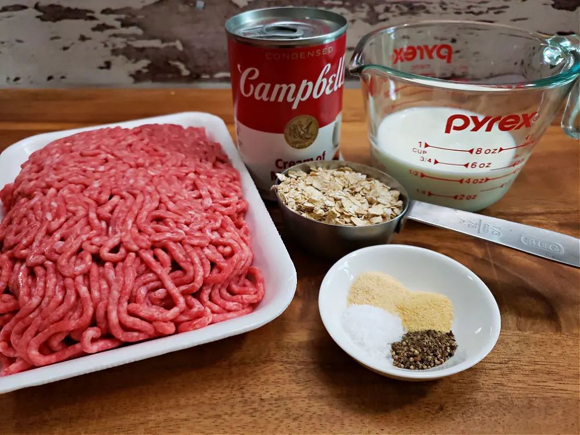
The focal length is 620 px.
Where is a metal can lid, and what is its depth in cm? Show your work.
Location: (286, 26)
Opposite edges: (225, 27), (346, 26)
Span in the image = sqrt((346 - 225)^2 + (27 - 26)^2) = 121 px
Real span: about 6.7 cm
Depth = focal length * real span / span in the image = 620 * 6.7 / 121 = 34.3 cm
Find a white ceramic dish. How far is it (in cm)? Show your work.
Location: (416, 278)
Opposite edges: (323, 279), (499, 326)
Span in the image = sqrt((499 - 323)^2 + (326 - 279)^2) = 182 px
Real span: about 8.9 cm
Depth = focal length * real span / span in the image = 620 * 8.9 / 182 = 30.3 cm
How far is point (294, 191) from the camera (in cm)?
34.1
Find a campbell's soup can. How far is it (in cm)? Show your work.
Location: (286, 87)
Opposite edges: (274, 198), (292, 7)
Span in the image = sqrt((292 - 274)^2 + (198 - 7)^2) = 192 px
Real span: about 10.6 cm
Depth = focal length * real span / span in the image = 620 * 10.6 / 192 = 34.2 cm
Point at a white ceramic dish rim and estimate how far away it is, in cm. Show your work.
Location: (393, 369)
Opposite edges: (318, 303), (496, 341)
Span in the image = sqrt((496 - 318)^2 + (341 - 303)^2) = 182 px
Real span: about 7.9 cm
Depth = focal length * real span / span in the image = 620 * 7.9 / 182 = 26.9 cm
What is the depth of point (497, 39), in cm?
40.3
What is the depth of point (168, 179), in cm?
34.4
